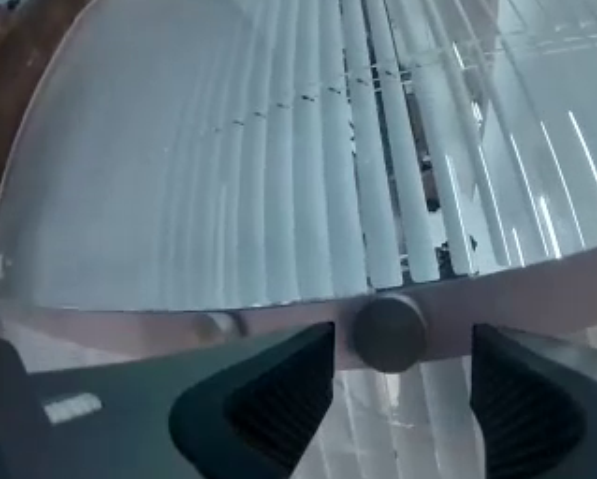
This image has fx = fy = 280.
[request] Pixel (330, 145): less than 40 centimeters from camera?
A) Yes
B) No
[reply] A
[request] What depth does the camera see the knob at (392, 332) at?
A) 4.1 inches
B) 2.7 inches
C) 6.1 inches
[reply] A
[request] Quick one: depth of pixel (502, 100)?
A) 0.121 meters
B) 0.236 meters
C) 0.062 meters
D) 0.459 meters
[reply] A
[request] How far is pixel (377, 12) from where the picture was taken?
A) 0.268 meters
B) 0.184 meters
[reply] B
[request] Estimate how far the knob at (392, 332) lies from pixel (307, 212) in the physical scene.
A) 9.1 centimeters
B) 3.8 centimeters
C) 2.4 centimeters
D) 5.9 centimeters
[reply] A
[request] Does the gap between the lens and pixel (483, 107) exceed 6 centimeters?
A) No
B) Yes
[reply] B
